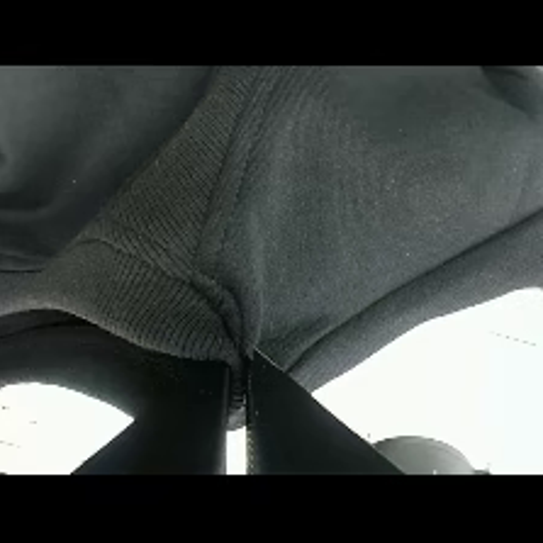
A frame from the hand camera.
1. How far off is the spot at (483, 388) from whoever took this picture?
16.0 inches
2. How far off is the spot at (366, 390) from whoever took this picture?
16.3 inches
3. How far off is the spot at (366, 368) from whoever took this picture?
15.9 inches
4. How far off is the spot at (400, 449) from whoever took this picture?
16.6 inches
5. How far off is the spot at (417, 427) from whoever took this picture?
16.8 inches
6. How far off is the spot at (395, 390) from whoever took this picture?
16.2 inches
